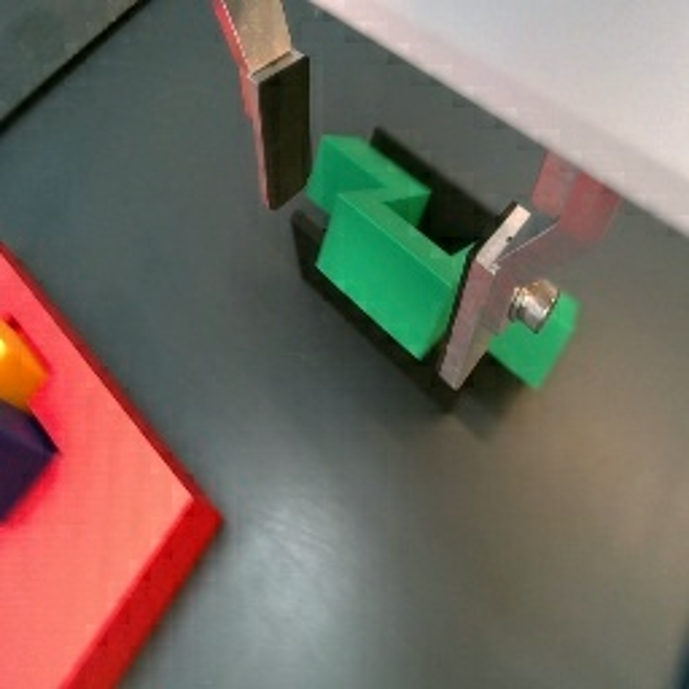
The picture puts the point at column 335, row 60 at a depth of 359mm.
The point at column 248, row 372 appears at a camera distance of 271mm.
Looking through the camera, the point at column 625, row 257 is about 283mm away.
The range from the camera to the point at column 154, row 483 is 196mm.
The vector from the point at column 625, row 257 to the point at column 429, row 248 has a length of 178mm.
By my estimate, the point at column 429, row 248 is 195mm from the camera.
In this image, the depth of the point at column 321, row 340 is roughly 276mm.
